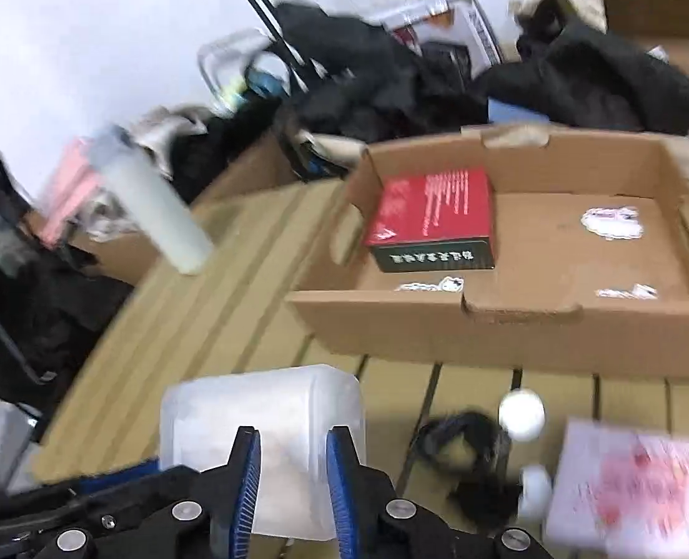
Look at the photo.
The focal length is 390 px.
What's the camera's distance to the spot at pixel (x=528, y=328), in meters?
~0.205 meters
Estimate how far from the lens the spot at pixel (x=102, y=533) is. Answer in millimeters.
~86 millimeters
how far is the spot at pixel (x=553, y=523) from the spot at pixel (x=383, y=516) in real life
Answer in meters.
~0.148 meters
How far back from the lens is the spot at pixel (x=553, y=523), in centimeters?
~14.9 centimeters
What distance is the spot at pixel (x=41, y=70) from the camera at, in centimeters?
~107.2 centimeters
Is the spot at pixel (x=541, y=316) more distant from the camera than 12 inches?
No
